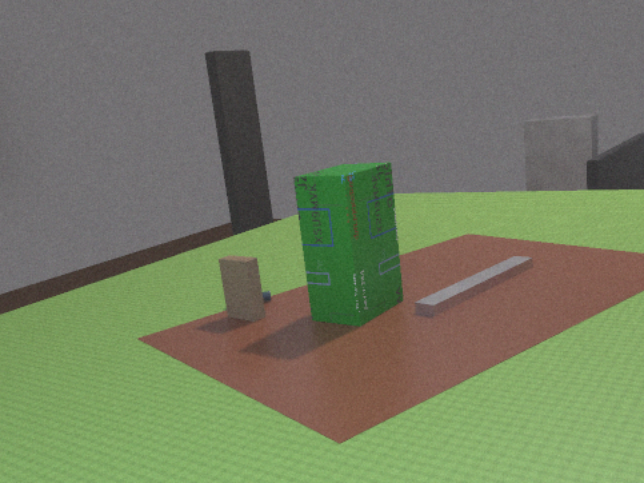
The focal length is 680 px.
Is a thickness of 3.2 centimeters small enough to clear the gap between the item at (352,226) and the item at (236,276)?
yes

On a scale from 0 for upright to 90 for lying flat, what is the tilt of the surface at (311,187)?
0 deg

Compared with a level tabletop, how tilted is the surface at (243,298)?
90 deg

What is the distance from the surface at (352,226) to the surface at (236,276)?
13.1 centimeters

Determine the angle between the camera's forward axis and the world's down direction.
78 deg

